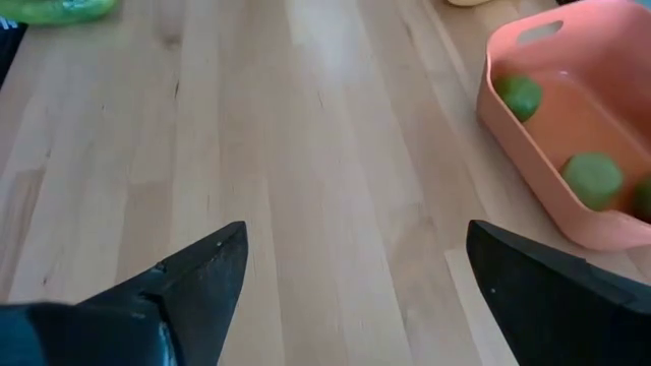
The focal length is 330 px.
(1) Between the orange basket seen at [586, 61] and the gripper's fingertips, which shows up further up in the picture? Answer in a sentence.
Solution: In the picture, the orange basket seen at [586, 61] appears further up.
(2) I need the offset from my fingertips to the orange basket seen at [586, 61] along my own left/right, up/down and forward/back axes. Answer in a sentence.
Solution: In gripper coordinates, the offset from the fingertips to the orange basket seen at [586, 61] is 24.8 centimetres to the right, 5.4 centimetres up and 25.0 centimetres forward.
